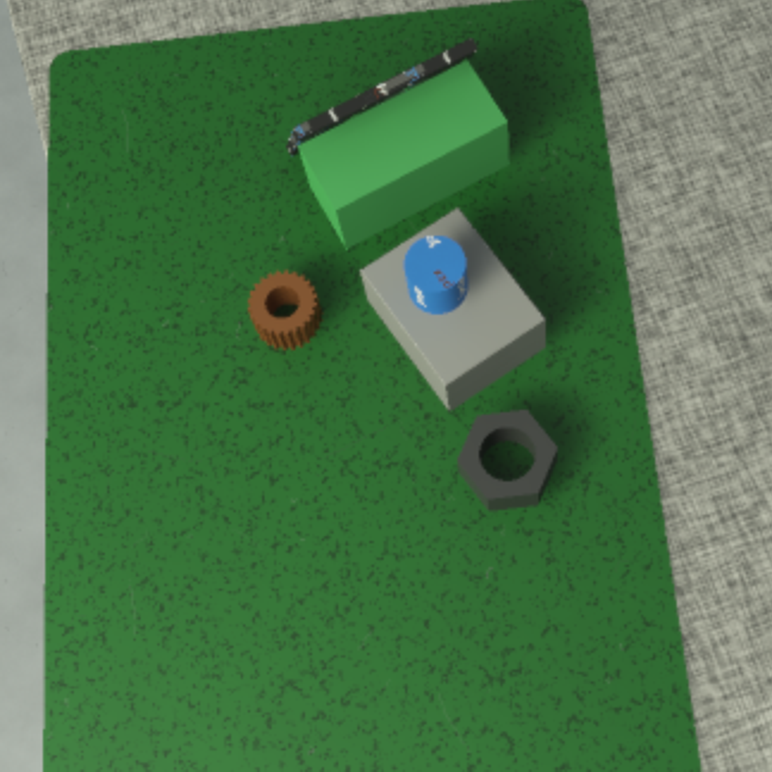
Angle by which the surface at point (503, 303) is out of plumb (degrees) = 90
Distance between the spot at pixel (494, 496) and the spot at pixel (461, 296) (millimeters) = 89
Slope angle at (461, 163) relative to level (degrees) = 90
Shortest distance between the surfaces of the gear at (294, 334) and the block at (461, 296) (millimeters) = 22
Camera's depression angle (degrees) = 70
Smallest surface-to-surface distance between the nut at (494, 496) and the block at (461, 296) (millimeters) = 15
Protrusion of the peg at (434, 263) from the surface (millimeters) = 25
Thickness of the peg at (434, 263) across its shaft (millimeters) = 27
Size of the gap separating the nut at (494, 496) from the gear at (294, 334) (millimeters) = 89
